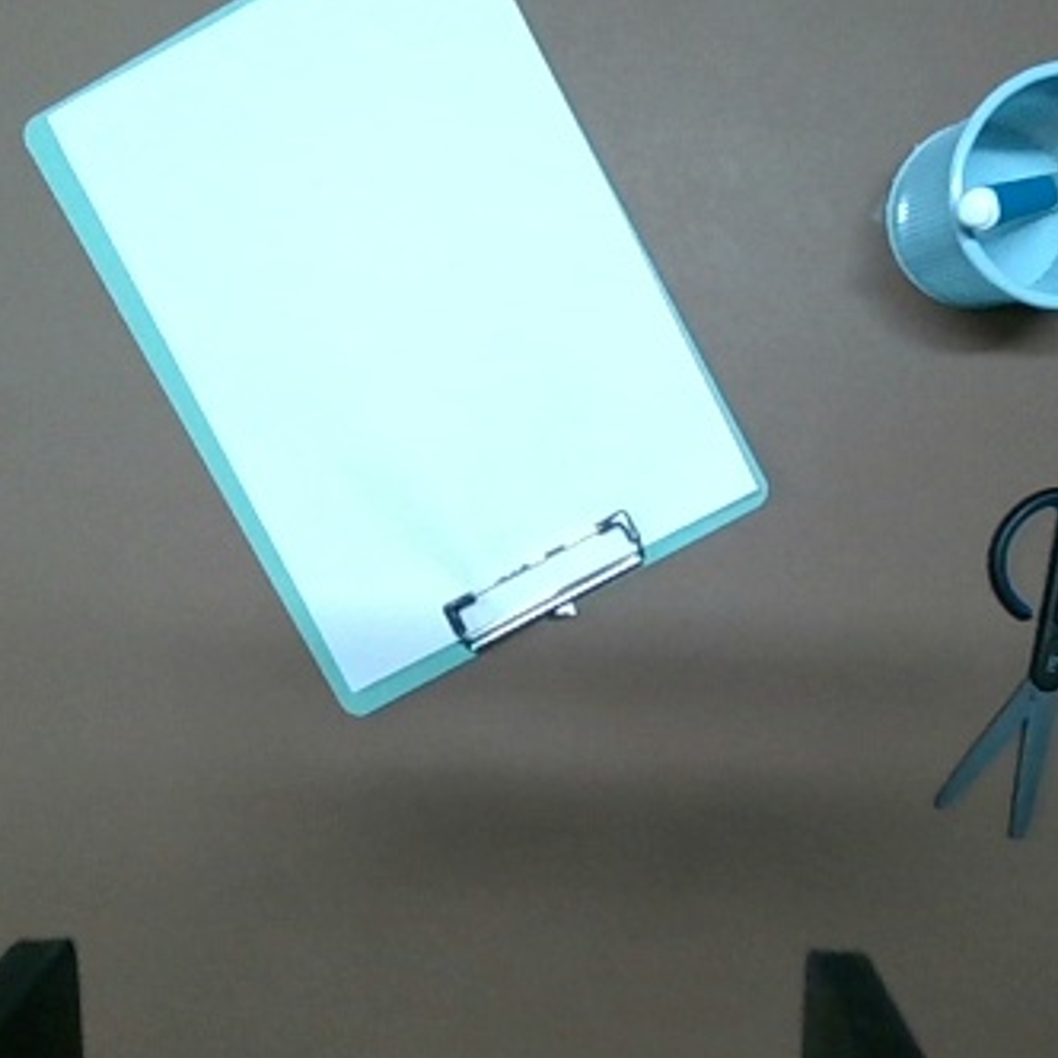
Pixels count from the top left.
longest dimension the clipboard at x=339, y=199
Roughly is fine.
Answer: approximately 311 mm
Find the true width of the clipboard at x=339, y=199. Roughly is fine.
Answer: approximately 221 mm
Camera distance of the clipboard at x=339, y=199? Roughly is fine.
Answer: approximately 553 mm
